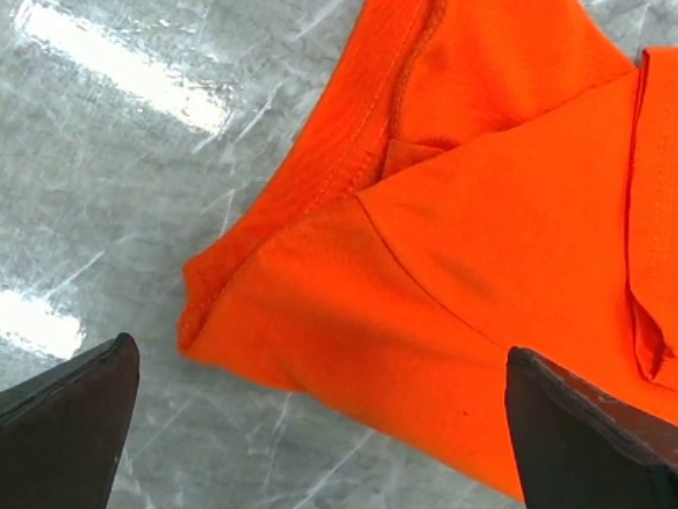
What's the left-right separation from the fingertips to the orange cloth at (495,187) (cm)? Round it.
6 cm to the right
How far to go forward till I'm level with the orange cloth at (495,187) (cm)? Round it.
Approximately 10 cm
